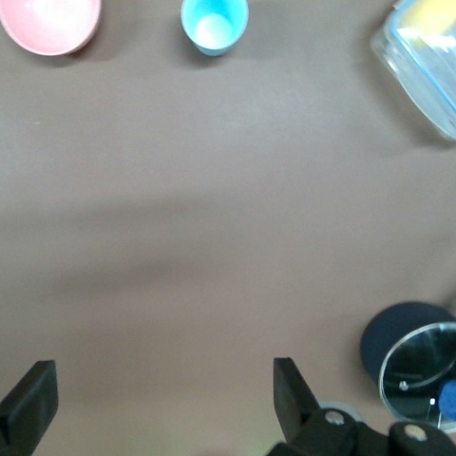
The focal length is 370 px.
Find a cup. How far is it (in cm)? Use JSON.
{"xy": [215, 24], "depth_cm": 49.8}
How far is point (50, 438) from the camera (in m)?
0.67
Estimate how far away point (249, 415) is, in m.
0.64
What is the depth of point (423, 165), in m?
0.53
